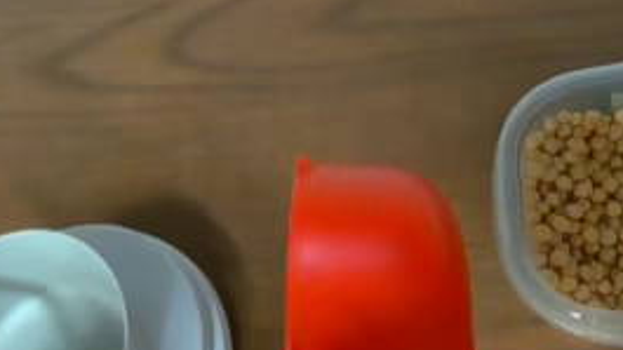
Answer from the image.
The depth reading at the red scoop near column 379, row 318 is 110 millimeters.
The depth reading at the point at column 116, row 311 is 368 millimeters.
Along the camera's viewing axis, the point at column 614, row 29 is 420 millimeters out.
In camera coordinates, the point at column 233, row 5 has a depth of 496 millimeters.
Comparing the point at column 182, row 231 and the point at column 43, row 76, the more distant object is the point at column 43, row 76.
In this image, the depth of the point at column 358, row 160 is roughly 421 millimeters.
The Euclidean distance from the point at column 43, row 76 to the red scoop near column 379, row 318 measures 454 millimeters.
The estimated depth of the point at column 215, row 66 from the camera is 476 millimeters.
